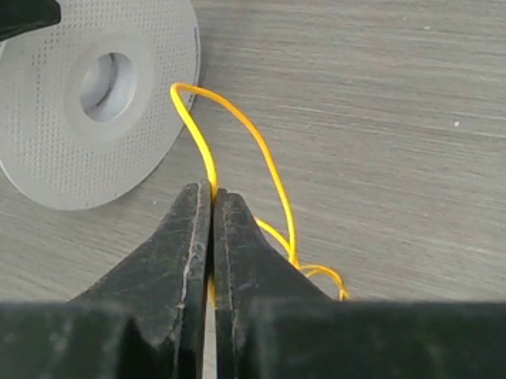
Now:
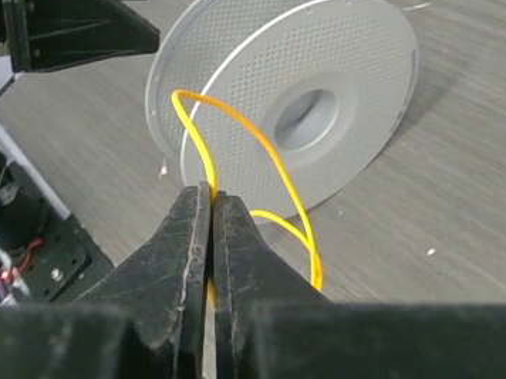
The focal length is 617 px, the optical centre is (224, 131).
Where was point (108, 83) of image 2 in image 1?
out of view
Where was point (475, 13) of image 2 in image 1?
out of view
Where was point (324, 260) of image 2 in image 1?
hidden
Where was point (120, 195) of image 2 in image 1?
out of view
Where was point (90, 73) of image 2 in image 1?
out of view
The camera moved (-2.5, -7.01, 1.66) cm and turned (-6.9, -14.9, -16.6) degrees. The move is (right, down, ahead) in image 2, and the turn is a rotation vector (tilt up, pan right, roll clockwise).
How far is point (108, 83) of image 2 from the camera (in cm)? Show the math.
In image 1: out of view, so can't triangulate
Depth: about 73.7 cm
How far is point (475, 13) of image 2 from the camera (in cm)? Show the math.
In image 1: out of view, so can't triangulate
Depth: about 54.2 cm
